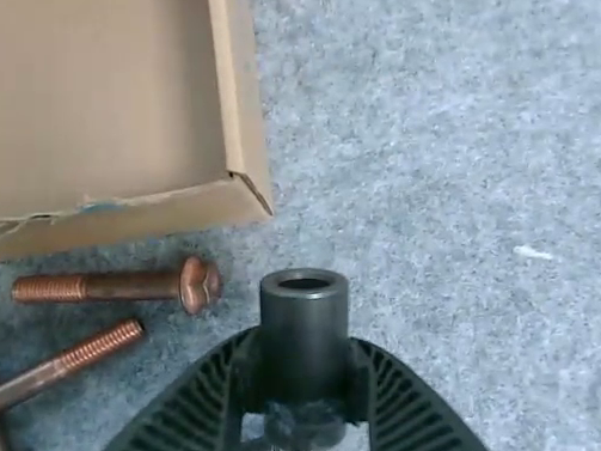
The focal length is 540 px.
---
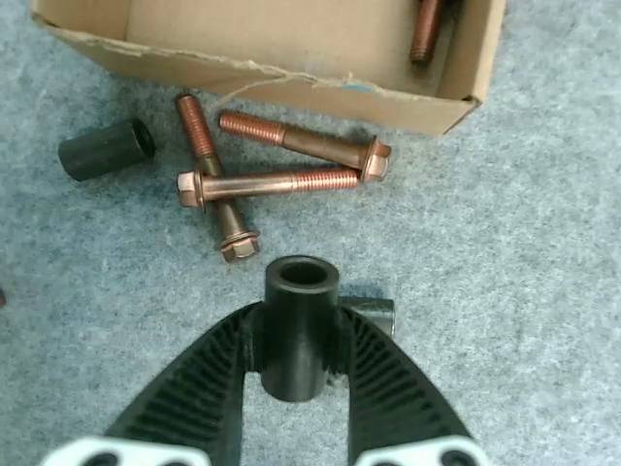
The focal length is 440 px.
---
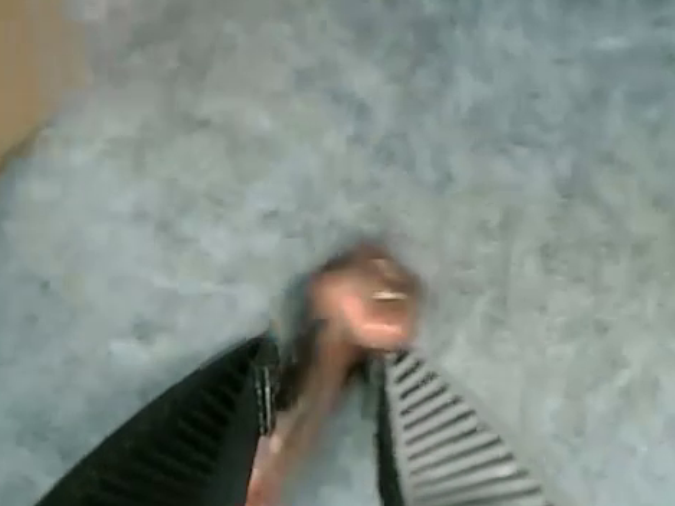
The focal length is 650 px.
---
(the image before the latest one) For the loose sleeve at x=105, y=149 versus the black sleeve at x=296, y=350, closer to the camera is the black sleeve.
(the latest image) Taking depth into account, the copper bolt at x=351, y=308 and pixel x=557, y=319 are 4.3 cm apart.
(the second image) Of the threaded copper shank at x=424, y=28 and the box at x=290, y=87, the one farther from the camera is the threaded copper shank.
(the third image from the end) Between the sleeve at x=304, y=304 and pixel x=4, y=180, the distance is 16.0 cm.
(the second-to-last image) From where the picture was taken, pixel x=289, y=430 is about 19.7 cm away.
